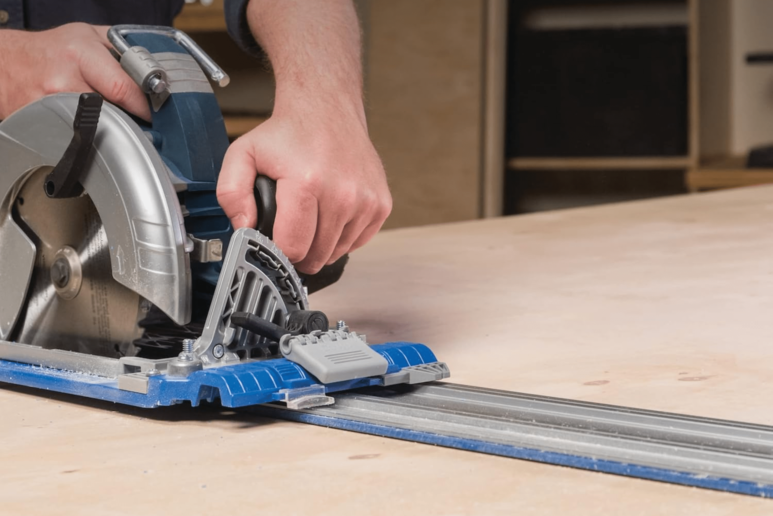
Question: How far back from the lens is the blade arbor bolt seen at (66, 273)?
a. 0.45 meters b. 0.92 meters c. 0.64 meters
Answer: b. 0.92 meters

Question: For the log: distance between the gray plastic cover plate seen at (333, 355) and the rubber handle grip seen at (266, 204)?
a. 0.10 meters b. 0.20 meters
Answer: a. 0.10 meters

Question: How much distance separates the camera from the rubber handle grip seen at (266, 204)?
a. 0.27 meters b. 0.88 meters c. 0.48 meters d. 0.15 meters
Answer: b. 0.88 meters

Question: Estimate depth: the saw blade.
a. 0.92 meters b. 0.64 meters
Answer: a. 0.92 meters

Question: distance camera the gray plastic cover plate
a. 0.25 meters b. 0.46 meters c. 0.83 meters d. 1.51 meters
Answer: c. 0.83 meters

